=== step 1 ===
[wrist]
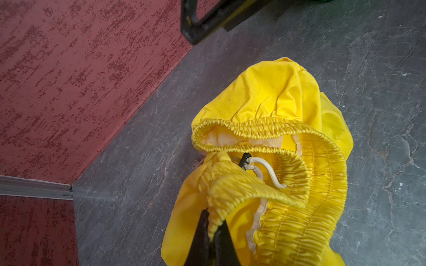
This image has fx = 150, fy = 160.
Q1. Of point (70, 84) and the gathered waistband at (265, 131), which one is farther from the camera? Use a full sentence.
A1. Between the gathered waistband at (265, 131) and point (70, 84), the greater distance from the camera belongs to point (70, 84).

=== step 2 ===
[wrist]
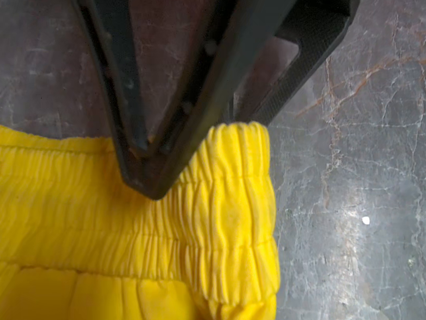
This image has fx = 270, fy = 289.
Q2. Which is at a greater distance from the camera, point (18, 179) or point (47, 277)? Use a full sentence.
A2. Of point (18, 179) and point (47, 277), the one farther from the camera is point (18, 179).

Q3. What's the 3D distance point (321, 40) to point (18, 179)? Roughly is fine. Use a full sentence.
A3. As the crow flies, point (321, 40) to point (18, 179) is 0.16 metres.

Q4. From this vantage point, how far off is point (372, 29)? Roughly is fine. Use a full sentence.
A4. Seen from the camera, point (372, 29) lies at a depth of 0.18 metres.

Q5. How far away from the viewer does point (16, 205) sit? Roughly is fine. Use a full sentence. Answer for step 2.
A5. Along the camera's viewing axis, point (16, 205) is 0.14 metres out.

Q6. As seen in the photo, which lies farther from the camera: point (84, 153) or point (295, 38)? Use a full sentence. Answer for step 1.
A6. Of point (84, 153) and point (295, 38), the one with the larger depth is point (84, 153).

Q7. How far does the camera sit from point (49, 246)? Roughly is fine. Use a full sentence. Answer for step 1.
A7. Point (49, 246) lies at roughly 0.41 metres from the camera.

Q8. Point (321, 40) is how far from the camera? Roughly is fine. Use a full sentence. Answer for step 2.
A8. From the lens, point (321, 40) is about 0.12 metres away.

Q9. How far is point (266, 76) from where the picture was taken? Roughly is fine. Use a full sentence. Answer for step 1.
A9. Point (266, 76) lies at roughly 0.19 metres from the camera.

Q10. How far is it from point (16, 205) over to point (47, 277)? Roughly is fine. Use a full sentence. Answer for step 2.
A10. Point (16, 205) and point (47, 277) are 0.04 metres apart.

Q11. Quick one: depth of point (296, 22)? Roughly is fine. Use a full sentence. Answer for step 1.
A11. The distance from the camera to point (296, 22) is 0.38 metres.

